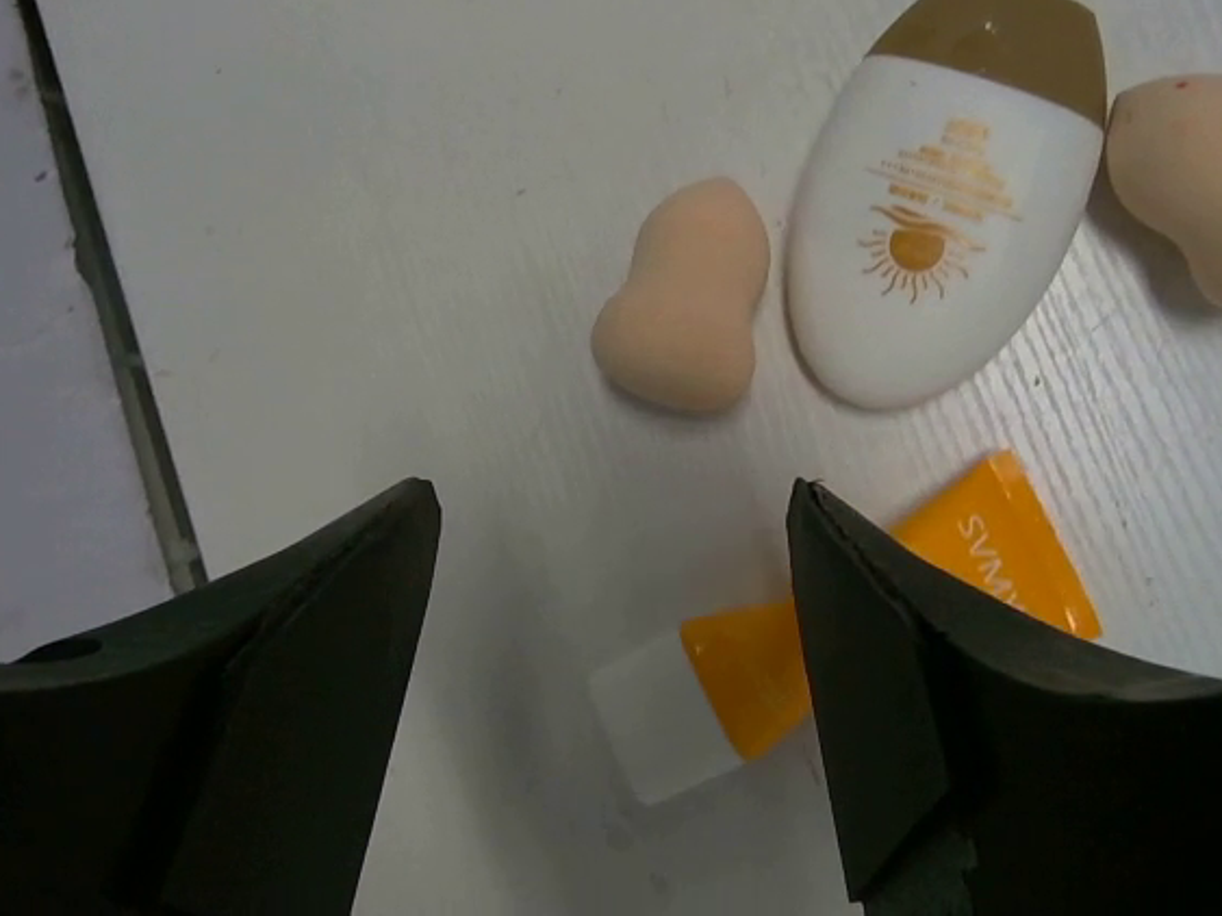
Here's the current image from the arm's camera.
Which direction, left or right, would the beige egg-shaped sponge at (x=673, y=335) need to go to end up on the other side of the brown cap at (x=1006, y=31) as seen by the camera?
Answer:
right
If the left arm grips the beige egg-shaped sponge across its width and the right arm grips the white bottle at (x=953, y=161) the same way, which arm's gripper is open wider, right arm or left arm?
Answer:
right arm
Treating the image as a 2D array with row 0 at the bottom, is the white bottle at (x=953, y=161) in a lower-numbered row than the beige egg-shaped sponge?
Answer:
no
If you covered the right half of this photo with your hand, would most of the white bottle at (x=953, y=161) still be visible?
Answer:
no
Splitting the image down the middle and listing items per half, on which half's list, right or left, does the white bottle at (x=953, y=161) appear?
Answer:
right
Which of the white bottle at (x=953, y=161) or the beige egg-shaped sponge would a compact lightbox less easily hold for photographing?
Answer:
the white bottle
